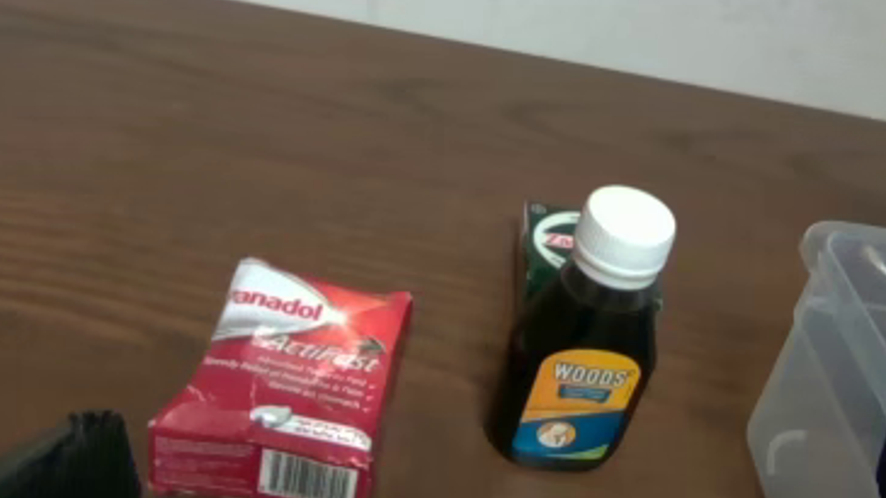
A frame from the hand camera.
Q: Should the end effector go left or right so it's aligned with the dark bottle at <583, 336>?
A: I'd say right.
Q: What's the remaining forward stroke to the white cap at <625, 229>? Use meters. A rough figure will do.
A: Around 0.14 meters forward.
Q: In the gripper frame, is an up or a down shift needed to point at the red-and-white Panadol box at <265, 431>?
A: Go down.
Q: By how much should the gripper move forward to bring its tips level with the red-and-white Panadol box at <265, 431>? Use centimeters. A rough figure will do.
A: 11 centimeters.
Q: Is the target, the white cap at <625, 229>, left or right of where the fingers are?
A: Right for the white cap at <625, 229>.
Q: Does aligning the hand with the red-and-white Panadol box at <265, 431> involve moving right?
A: no
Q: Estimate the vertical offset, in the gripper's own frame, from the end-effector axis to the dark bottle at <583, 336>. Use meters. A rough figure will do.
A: It's 0.09 meters down in the gripper's frame.
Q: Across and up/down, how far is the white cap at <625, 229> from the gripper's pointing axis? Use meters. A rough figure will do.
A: It's 0.04 meters right and 0.05 meters down.
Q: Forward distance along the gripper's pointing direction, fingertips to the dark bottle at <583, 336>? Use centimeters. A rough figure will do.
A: 14 centimeters in the pointing direction.
